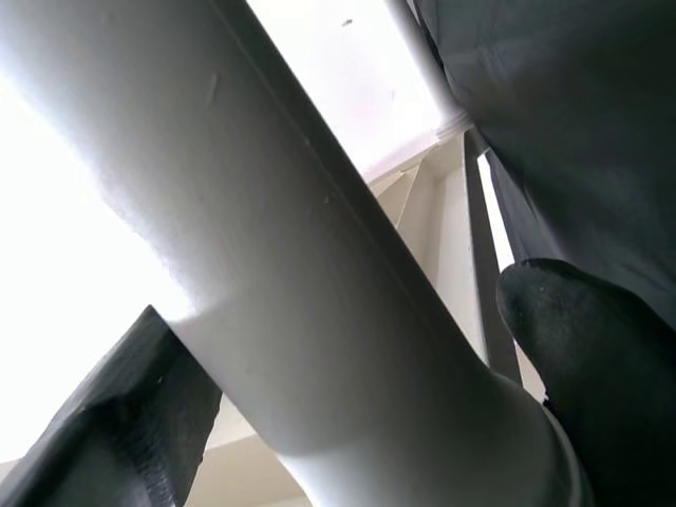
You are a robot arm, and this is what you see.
- Distance of the point at <602, 298> from camera < 10 cm?
- Yep.
- Looking at this photo, what's the depth of the leg near <264, 232>? (in cm)
- Around 5.6 cm.
- Determine whether the point at <465, 467> is located at a distance greater than 3 cm from the camera.
- Yep.
- Based on this photo, what's the distance between the point at <310, 113> and the leg near <264, 232>? (in cm)
- Around 2.0 cm.
- Compute the depth of the point at <475, 360> in camera coordinates. (in cm)
- Around 6.9 cm.
